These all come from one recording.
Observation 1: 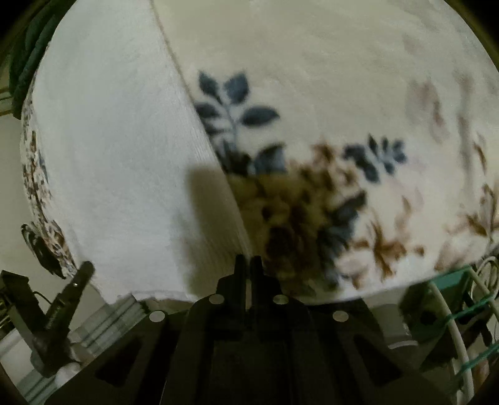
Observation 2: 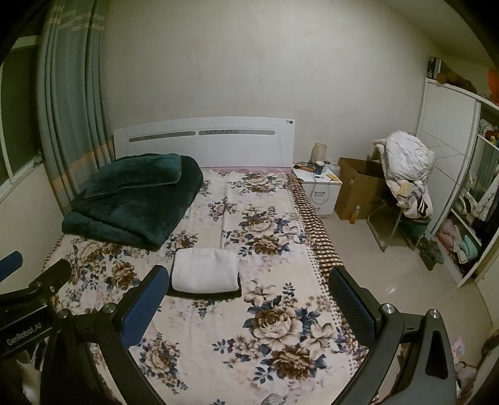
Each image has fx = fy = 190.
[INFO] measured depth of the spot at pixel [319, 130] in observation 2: 1776 mm.
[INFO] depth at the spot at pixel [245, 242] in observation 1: 127 mm.
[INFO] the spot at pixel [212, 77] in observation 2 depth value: 1318 mm.
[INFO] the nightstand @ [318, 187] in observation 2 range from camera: 1881 mm.
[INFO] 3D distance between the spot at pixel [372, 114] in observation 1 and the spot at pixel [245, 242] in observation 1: 114 mm.
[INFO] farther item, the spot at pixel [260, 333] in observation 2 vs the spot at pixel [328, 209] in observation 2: The spot at pixel [328, 209] in observation 2.
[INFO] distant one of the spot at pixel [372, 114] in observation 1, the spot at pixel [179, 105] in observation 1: The spot at pixel [179, 105] in observation 1.
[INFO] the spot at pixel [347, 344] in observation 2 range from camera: 604 mm.
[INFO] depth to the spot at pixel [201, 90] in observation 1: 100 mm.
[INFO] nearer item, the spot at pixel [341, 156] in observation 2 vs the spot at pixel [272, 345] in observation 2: The spot at pixel [272, 345] in observation 2.
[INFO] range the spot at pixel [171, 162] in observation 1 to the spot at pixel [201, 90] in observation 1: 52 mm.
